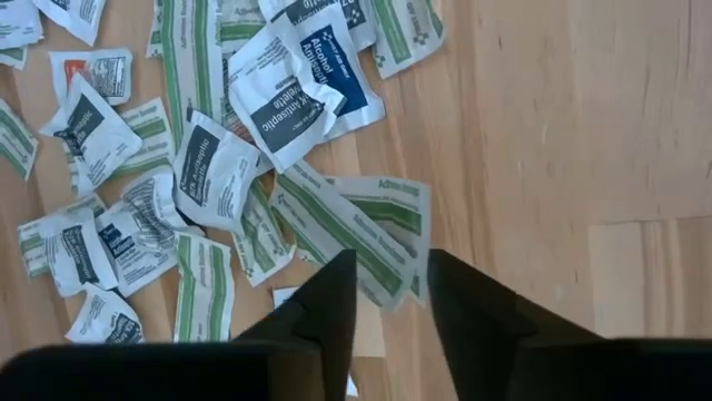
**Question:** If a plate must go to the left of both the green strip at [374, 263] and the plain white packet at [97, 135] in the image, which one must it go beside, the plain white packet at [97, 135] or the green strip?
**Answer:** the plain white packet

**Question:** Using screen coordinates where y increases downward, is the dy needed to move a cursor from the green strip to the plain white packet at [97, 135] negative or positive?
**Answer:** negative

**Question:** If this photo were mirrored left-to-right, would the plain white packet at [97, 135] appear on the left or right of the green strip?
**Answer:** right

**Question:** Printing this photo line by line beginning at the top, would the plain white packet at [97, 135] start printing later than the green strip?
**Answer:** no

